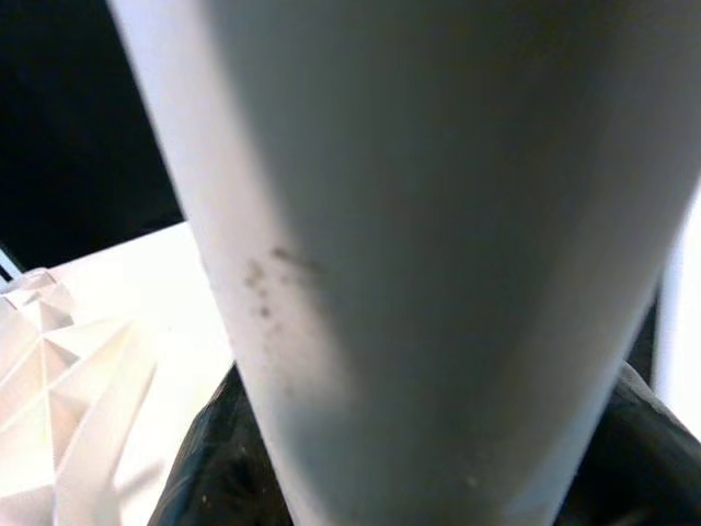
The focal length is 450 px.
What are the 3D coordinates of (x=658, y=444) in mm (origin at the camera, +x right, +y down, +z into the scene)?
(42, 25, 61)

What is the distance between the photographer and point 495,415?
0.209 feet

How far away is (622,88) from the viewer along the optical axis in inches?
2.08

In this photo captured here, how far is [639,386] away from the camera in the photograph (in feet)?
0.223

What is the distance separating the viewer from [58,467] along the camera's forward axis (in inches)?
9.27

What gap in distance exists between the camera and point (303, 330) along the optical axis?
60mm

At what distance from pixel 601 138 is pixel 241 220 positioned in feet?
0.153

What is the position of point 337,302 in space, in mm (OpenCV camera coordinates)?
(-2, 6, 57)

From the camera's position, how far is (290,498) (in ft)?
0.233

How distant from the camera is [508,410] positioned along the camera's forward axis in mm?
64

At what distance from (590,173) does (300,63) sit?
0.038 metres

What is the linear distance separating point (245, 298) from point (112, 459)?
22.5 cm

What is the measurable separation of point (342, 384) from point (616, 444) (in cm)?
4.1

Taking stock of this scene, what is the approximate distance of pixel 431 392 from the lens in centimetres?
6.1

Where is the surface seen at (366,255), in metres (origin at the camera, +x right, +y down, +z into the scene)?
(0.001, -0.001, 0.055)

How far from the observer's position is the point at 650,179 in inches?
2.46

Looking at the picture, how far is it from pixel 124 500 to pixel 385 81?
23.5 centimetres
